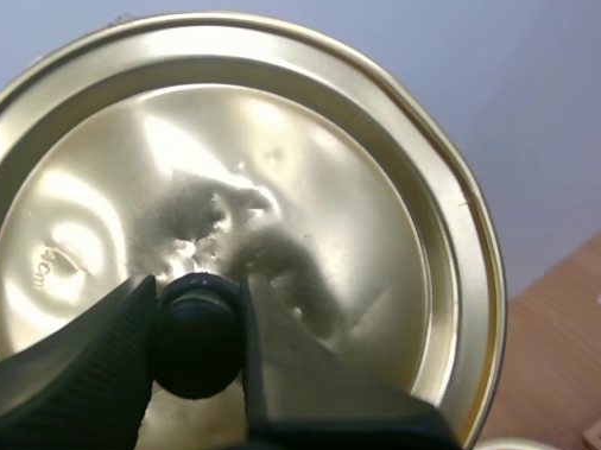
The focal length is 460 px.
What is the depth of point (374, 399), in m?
0.06
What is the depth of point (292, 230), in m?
0.14
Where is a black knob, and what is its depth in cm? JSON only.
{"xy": [196, 334], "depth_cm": 11.3}
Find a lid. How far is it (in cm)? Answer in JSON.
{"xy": [175, 145], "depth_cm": 14.0}
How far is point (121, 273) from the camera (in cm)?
14.1
